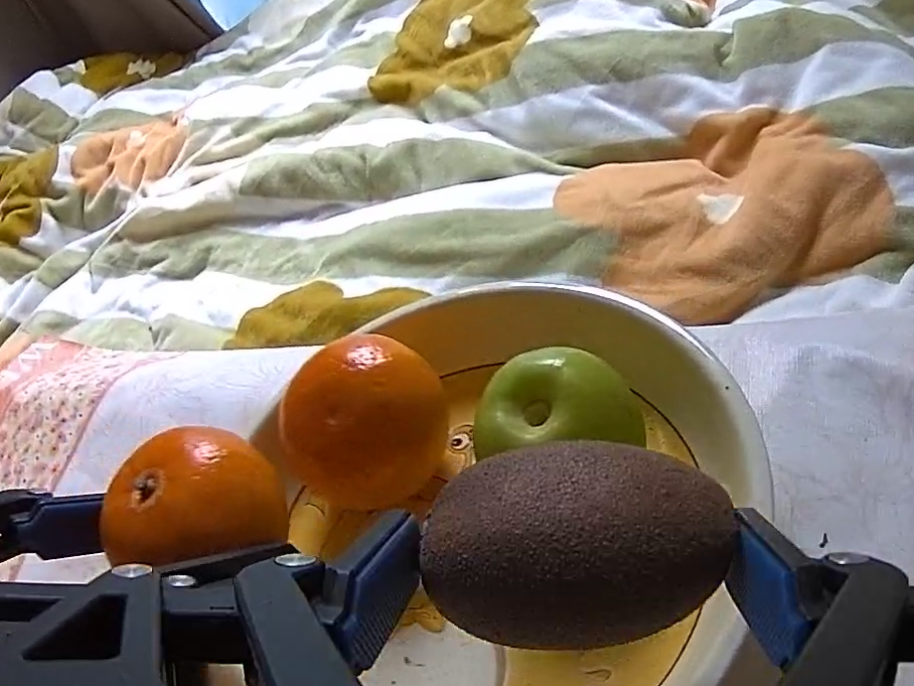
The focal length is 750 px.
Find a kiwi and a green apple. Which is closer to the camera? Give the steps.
Kiwi: at (574, 542), depth ≈ 11.8 cm
Green apple: at (546, 396), depth ≈ 22.3 cm
Depths: 11.8 < 22.3
Closer: kiwi
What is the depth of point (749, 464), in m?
0.211
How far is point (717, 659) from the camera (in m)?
0.176
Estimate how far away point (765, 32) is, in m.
0.697
